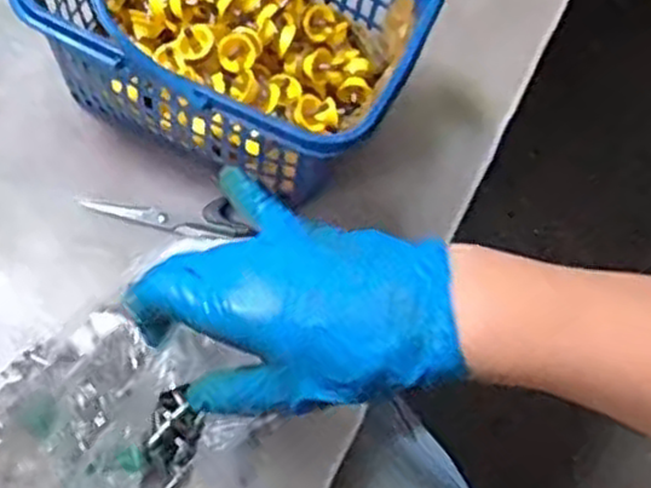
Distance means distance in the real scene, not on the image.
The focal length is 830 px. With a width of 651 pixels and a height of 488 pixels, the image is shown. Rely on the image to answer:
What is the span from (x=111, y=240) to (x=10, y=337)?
8.9cm

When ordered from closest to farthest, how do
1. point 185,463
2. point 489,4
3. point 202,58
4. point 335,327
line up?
point 335,327
point 185,463
point 202,58
point 489,4

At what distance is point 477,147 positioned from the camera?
0.607 metres

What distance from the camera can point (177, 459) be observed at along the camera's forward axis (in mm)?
457

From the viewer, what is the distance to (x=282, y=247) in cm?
35.7

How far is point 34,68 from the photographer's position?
0.570 m

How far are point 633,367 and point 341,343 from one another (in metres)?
0.106

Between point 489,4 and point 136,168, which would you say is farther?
point 489,4

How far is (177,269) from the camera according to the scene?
0.352 m

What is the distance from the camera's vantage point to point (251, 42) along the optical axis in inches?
20.62

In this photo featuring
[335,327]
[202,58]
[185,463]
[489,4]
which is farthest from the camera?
[489,4]

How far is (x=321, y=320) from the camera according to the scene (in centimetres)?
33.3

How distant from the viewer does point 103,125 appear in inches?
21.90

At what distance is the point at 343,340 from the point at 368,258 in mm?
35

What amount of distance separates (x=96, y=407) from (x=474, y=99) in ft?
1.221

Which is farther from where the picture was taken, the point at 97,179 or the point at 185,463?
the point at 97,179

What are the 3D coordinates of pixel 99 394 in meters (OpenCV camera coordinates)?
(-0.107, 0.071, 0.383)

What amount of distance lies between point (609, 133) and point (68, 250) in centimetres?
111.3

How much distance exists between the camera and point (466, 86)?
0.623 metres

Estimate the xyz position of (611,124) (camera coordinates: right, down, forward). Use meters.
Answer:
(0.456, -0.198, 1.430)

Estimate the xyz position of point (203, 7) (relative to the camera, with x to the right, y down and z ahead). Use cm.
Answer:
(-8.3, -16.2, 55.2)

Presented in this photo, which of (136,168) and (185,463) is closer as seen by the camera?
(185,463)

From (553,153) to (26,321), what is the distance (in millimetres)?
1070
